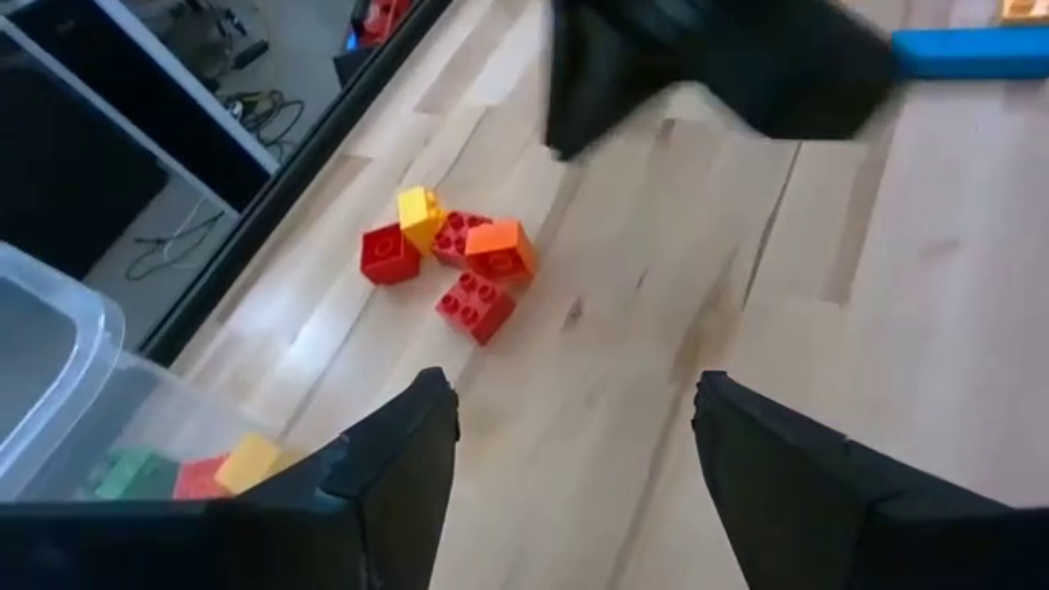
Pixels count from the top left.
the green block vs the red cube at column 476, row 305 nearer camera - The green block
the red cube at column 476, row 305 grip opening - 0.036 m
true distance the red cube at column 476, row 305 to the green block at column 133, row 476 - 0.174 m
